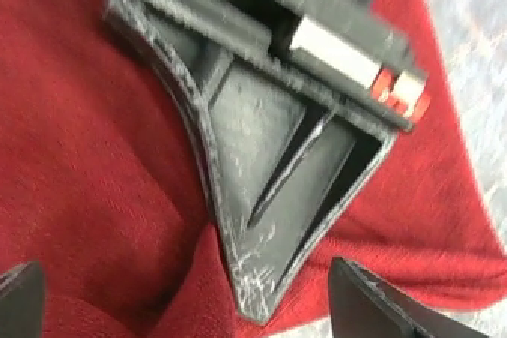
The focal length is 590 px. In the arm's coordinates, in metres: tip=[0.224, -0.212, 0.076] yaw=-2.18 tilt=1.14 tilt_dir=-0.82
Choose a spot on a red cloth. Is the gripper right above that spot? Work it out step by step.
Red cloth: at (44, 140)
Where the gripper would land: (115, 291)
Error right in the image ≈ -0.027 m
Error up in the image ≈ 0.051 m
Image right, in the arm's axes = (cos(yaw), sin(yaw)) = (cos(-2.18), sin(-2.18)) = (-0.572, -0.820)
Image up, in the arm's axes = (-sin(yaw), cos(yaw)) = (0.820, -0.572)
Move = error right * image right + error up * image up = -0.027 * (-0.572, -0.820) + 0.051 * (0.820, -0.572) = (0.057, -0.007) m
Target = tip + move = (0.224, -0.212) + (0.057, -0.007) = (0.281, -0.219) m
Length of the move = sqrt(0.057^2 + (-0.007)^2) = 0.057 m
Lined up (within 0.02 m)? 0.057 >= 0.02, so no
